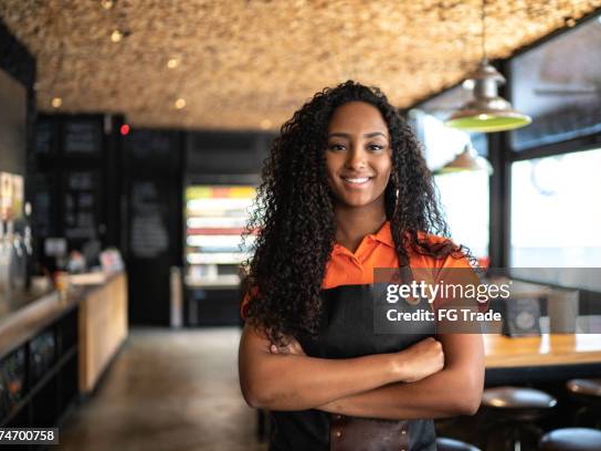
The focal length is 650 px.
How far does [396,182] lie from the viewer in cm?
138

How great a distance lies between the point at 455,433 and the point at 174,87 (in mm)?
4558

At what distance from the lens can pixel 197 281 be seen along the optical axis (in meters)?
9.28

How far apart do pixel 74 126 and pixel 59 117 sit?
223 mm

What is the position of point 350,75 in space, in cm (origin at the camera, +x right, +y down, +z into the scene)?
(47, -141, 611)

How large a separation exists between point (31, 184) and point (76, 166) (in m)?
2.88

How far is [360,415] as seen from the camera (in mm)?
1291

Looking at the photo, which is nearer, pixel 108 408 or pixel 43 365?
pixel 43 365

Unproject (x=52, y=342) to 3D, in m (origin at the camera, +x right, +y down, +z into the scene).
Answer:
(-1.72, 0.81, 4.54)

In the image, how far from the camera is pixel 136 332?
8777mm

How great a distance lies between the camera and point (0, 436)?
3.20 m

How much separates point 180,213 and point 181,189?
1.20 ft

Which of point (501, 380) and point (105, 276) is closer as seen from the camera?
point (501, 380)

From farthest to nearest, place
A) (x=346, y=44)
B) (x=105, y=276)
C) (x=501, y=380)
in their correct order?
1. (x=105, y=276)
2. (x=346, y=44)
3. (x=501, y=380)

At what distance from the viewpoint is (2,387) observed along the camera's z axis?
3385mm

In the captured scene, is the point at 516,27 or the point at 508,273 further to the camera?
the point at 508,273

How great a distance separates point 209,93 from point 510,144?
3148 mm

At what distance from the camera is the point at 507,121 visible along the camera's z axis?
11.0 ft

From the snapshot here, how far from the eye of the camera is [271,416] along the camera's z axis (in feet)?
4.60

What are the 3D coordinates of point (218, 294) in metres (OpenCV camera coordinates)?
(-1.16, 0.98, 9.23)

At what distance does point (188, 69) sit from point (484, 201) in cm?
304

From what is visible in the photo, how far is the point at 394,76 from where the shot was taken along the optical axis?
6257 millimetres

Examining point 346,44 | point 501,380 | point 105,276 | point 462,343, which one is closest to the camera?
point 462,343
